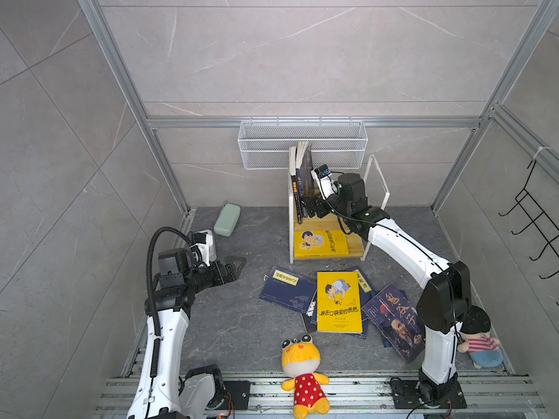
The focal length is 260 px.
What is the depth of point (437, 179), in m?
1.156
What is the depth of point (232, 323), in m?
0.888
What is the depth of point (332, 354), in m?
0.823
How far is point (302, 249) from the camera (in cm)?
102.7
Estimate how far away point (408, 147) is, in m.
1.040
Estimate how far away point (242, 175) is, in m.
1.140
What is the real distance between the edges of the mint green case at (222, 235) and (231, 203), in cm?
17.8
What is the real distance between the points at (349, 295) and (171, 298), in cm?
57.6
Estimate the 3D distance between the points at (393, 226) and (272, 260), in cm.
56.2
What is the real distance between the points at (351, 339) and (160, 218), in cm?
88.5
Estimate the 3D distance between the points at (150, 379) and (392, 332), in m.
0.683
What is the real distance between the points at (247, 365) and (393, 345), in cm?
45.3
